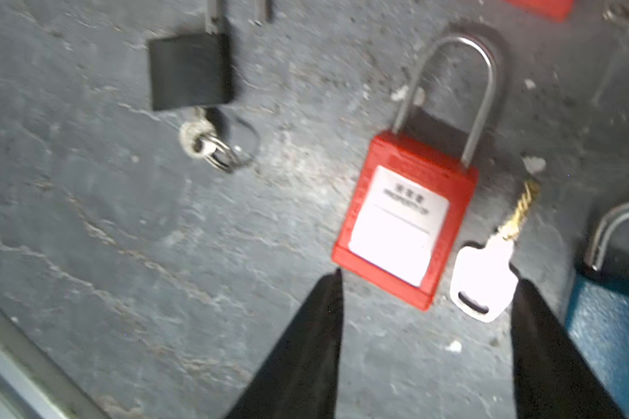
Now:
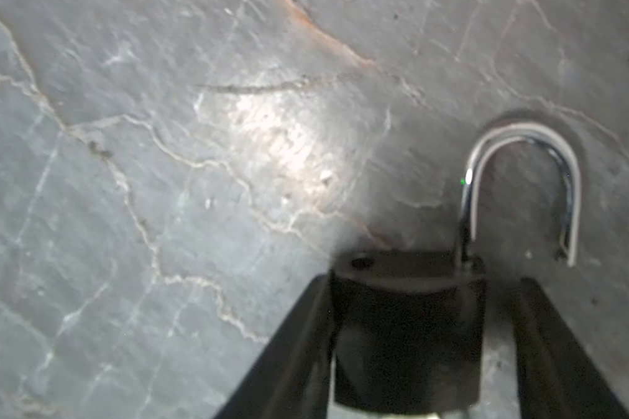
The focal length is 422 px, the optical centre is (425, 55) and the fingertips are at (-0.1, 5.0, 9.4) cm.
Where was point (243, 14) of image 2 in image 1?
out of view
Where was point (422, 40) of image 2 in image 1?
out of view
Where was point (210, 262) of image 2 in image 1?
[110, 76]
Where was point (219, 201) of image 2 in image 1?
[110, 42]
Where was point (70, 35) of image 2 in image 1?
out of view
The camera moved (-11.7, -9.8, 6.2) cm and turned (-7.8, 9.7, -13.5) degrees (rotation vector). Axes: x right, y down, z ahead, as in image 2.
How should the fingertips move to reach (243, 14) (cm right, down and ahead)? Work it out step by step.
In image 1: out of view, so can't triangulate
Depth: about 9.4 cm
Right of the camera = (x - centre x) * depth / focal length = (243 - 425) * 9.4 / 422 = -4.1 cm
Down from the camera = (y - centre y) * depth / focal length = (14 - 55) * 9.4 / 422 = -0.9 cm
From the fingertips = (right, down, depth) - fingertips = (-4.1, -0.9, 9.4) - (-0.1, 5.0, 9.4) = (-4.0, -5.9, 0.0) cm
Would closing now pinch that exact spot? no
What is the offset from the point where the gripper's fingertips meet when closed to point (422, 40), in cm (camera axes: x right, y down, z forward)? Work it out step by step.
In image 1: out of view, so can't triangulate
Depth: about 9.2 cm
Right of the camera = (x - centre x) * depth / focal length = (422 - 425) * 9.2 / 422 = -0.1 cm
Down from the camera = (y - centre y) * depth / focal length = (40 - 55) * 9.2 / 422 = -0.3 cm
From the fingertips = (right, down, depth) - fingertips = (-0.1, -0.3, 9.2) - (-0.1, 5.0, 9.4) = (0.0, -5.3, -0.2) cm
Would closing now pinch that exact spot? no
